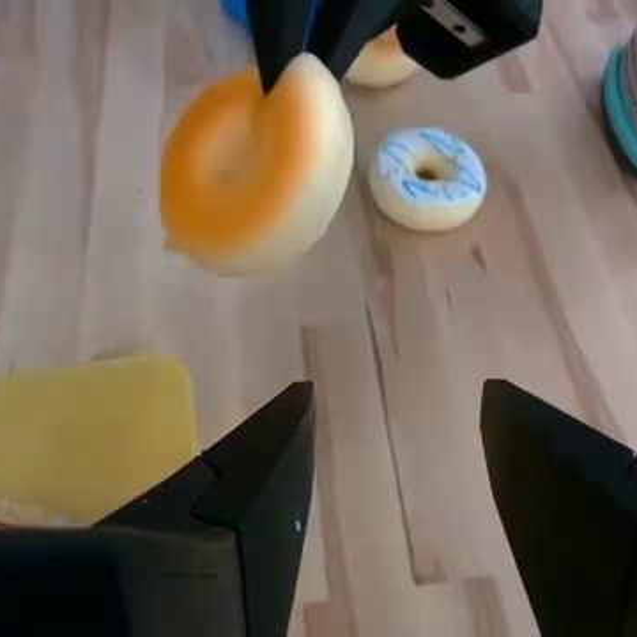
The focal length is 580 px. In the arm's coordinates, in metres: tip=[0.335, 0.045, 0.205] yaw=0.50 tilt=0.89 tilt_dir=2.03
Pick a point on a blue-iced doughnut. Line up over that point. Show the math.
Blue-iced doughnut: at (430, 177)
Where the gripper would land: (356, 561)
Error right in the picture ≈ 0.052 m
Error up in the picture ≈ 0.251 m
Picture right, in the arm's axes = (cos(yaw), sin(yaw)) = (cos(0.50), sin(0.50)) = (0.878, 0.479)
Picture up, in the arm's axes = (-sin(yaw), cos(yaw)) = (-0.479, 0.878)
Move = error right × picture right + error up × picture up = 0.052 × (0.878, 0.479) + 0.251 × (-0.479, 0.878) = (-0.075, 0.245) m
Goal = tip + move = (0.335, 0.045) + (-0.075, 0.245) = (0.260, 0.290) m
Length of the move = √((-0.075)² + 0.245²) = 0.256 m
Lined up already (within 0.02 m)? 0.256 ≥ 0.02, so no
